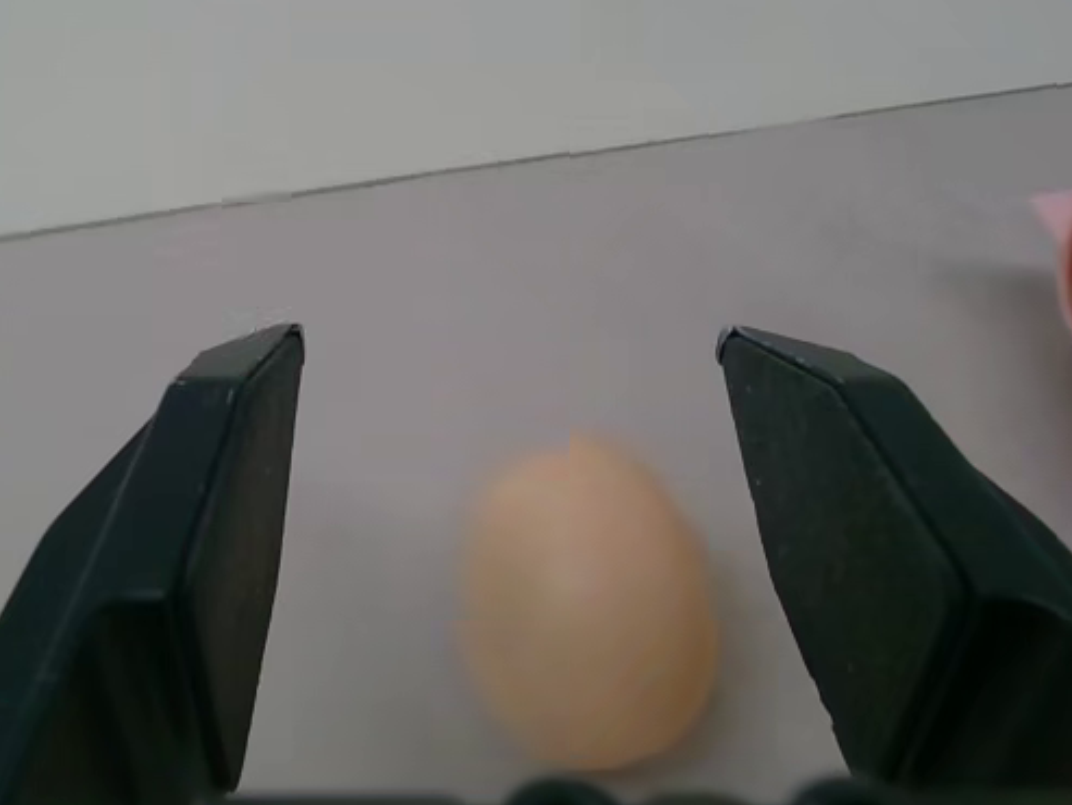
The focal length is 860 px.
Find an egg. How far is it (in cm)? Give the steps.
Position in the image: (583, 603)
Opposite edges: (527, 455), (643, 760)
Size in pixels = √((643 − 527)² + (760 − 455)²) = 326 px
True size ≈ 4.5 cm
Depth = focal length × true size / size in pixels = 860 × 4.5 / 326 = 11.9 cm
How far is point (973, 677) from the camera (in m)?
0.062
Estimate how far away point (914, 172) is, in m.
0.197
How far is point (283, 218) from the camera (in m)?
0.216
